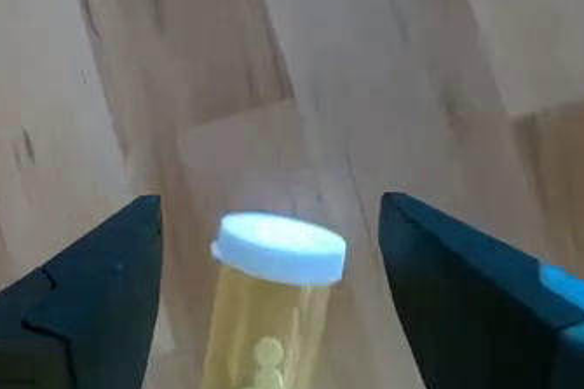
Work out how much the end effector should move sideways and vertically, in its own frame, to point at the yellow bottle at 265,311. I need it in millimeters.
2 millimeters to the left and 28 millimeters down
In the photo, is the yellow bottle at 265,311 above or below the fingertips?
below
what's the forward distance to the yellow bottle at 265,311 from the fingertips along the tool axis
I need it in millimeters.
roughly 5 millimeters
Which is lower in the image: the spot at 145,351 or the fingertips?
the spot at 145,351
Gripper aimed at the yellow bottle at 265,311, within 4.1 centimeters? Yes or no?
yes
